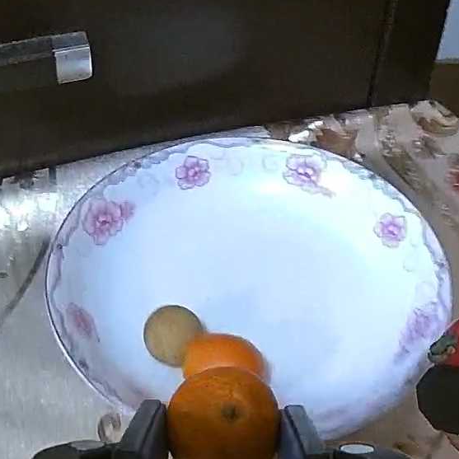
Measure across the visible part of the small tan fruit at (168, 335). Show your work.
Physical span ≈ 2.6 cm
Endpoints: (153, 358), (187, 308)
Span in the image = √((187 − 153)² + (358 − 308)²) = 60 px
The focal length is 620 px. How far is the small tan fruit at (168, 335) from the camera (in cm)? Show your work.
Distance = focal length × physical span ÷ span in the image = 620 × 2.6 ÷ 60 = 26.9 cm
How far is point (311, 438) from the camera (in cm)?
12.7
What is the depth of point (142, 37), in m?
0.306
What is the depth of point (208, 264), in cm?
30.8
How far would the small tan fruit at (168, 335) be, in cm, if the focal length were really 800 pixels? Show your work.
Distance = focal length × physical span ÷ span in the image = 800 × 2.6 ÷ 60 = 34.7 cm
